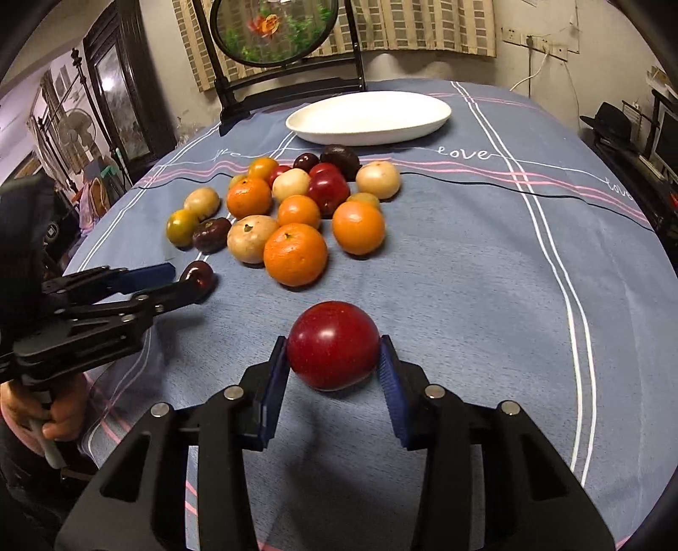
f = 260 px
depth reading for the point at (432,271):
16.5 centimeters
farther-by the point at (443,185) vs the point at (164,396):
9.0 centimeters
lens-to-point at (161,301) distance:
13.8 centimeters
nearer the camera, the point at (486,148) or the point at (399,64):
the point at (486,148)
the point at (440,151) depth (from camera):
27.1 centimeters
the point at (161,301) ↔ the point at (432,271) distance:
17.7 centimeters
